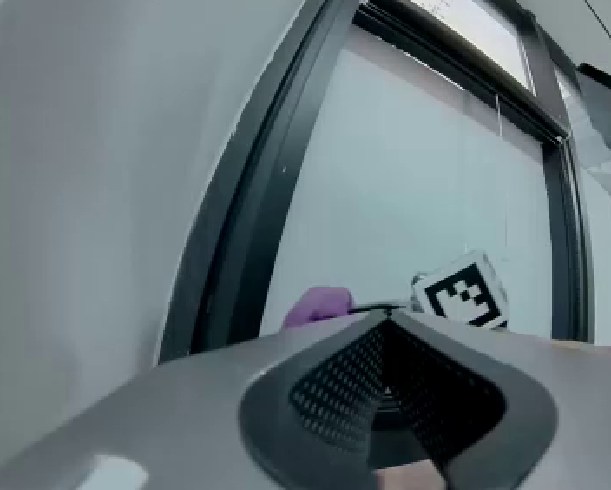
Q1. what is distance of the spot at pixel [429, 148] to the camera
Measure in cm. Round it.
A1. 51

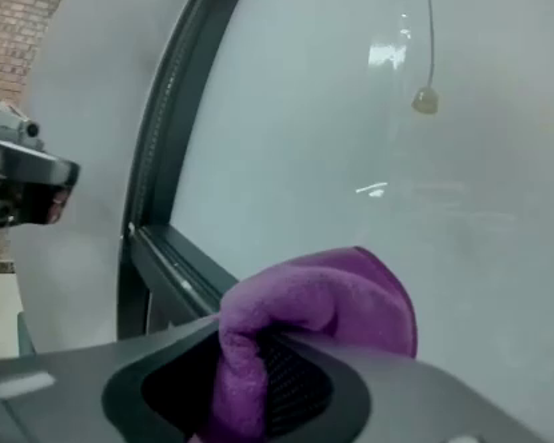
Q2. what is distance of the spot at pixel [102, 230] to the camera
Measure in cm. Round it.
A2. 38

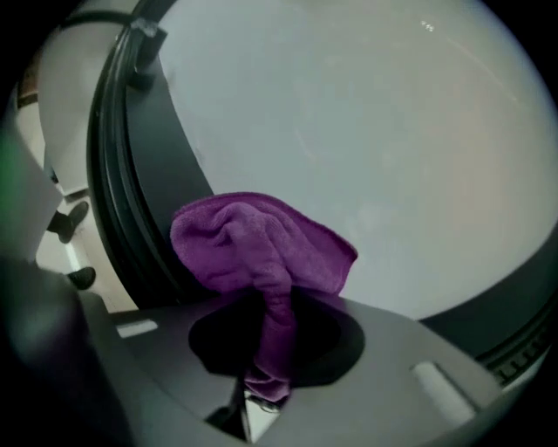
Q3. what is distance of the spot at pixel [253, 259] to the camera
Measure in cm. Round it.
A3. 8

